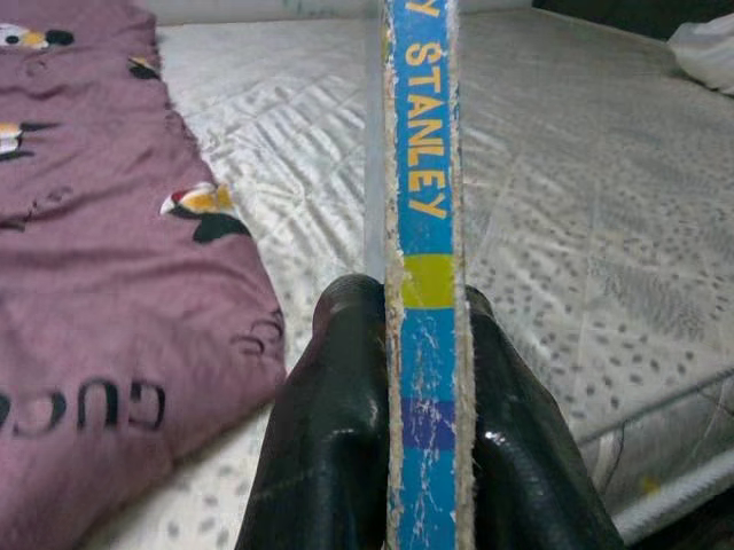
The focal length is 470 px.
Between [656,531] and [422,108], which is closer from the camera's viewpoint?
[422,108]

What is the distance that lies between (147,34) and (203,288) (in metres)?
0.88

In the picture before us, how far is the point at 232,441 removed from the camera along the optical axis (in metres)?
0.28

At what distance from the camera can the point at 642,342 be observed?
0.35 meters

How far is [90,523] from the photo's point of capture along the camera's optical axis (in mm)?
221

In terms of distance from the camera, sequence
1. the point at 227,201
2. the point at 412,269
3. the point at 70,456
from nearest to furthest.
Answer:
the point at 412,269 → the point at 70,456 → the point at 227,201

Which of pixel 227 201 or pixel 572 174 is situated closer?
pixel 227 201

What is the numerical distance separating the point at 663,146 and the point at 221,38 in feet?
3.17

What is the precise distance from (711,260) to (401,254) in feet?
1.60

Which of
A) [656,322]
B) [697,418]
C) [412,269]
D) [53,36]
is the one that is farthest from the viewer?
[53,36]

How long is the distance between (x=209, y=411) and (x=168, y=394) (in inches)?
1.11

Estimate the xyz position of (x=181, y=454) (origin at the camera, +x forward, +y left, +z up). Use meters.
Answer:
(0.252, 0.104, -0.097)

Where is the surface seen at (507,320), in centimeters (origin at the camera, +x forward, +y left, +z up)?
(36.6, -10.6, -3.5)

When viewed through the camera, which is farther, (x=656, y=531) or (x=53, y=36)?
(x=53, y=36)

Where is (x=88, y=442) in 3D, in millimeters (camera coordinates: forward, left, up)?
(212, 130, -77)

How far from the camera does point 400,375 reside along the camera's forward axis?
0.06m

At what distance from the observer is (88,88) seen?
2.237 ft

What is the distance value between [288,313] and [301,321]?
0.046 ft

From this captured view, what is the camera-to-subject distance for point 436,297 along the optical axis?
0.06 m

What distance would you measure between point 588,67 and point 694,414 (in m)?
0.93

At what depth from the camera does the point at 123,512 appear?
24.0 cm

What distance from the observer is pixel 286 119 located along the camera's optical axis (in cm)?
68.6

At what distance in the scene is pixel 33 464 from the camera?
7.78 inches
